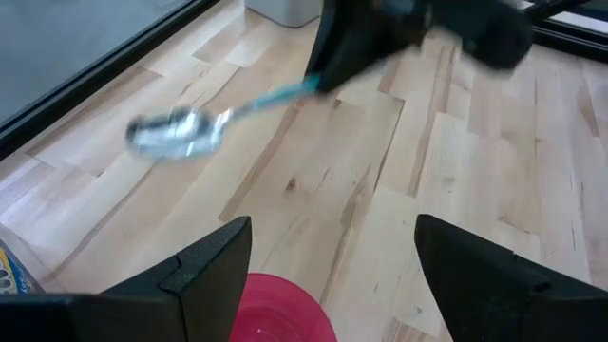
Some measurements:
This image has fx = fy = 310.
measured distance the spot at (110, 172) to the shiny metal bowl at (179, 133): 17.7 centimetres.
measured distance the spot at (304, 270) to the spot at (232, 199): 10.1 centimetres.
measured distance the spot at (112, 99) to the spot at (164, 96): 6.1 centimetres.
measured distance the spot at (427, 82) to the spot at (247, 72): 26.5 centimetres.
